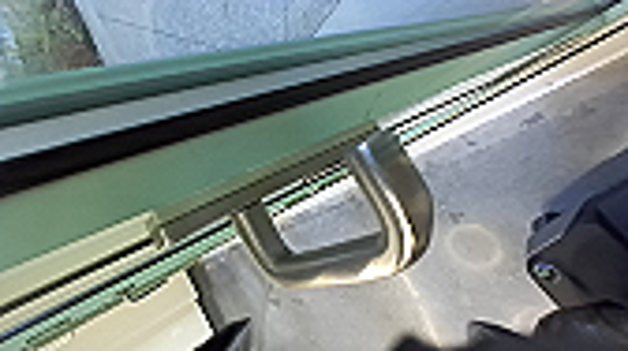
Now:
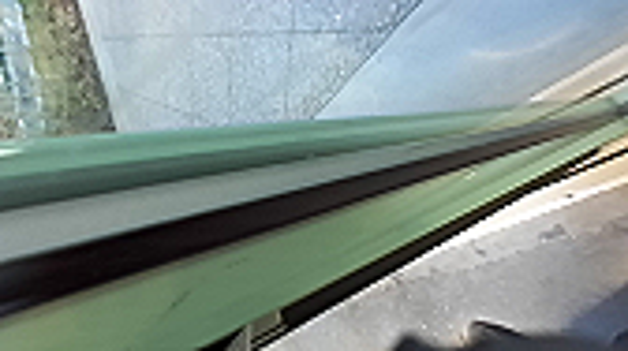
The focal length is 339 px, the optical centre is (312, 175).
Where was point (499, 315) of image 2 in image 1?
[484, 194]
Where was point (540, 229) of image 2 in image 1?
[522, 118]
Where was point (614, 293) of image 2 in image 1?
[581, 164]
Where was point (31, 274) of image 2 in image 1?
on the gripper
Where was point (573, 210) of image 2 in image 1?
[551, 98]
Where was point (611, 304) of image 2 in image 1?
[573, 173]
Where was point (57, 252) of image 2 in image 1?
on the gripper
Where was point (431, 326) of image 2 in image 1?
hidden
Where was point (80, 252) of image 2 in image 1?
on the gripper
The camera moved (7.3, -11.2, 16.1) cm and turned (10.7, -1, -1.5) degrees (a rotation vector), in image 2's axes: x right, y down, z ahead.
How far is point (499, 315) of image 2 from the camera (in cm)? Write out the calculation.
Match in image 1: (484, 194)
Lens distortion: small
Without the rotation = (484, 194) rotated by (-10.7, 1, 1.5) degrees = (495, 264)
Parallax in y = 264 − 315 = -51 px
Pixels from centre = 264 − 175 = 89 px
Depth = (focal length × move down − pixels from centre × move ahead) / parallax = (339 × (-11.2) − 89 × 16.1) / (-51) = (-3796.8 − 1432.9) / (-51) = -5229.7 / (-51) = 102.5 cm
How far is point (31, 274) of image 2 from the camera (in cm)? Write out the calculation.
Match in image 1: it moves with the camera, so can't triangulate
Estimated depth ≈ 10.9 cm
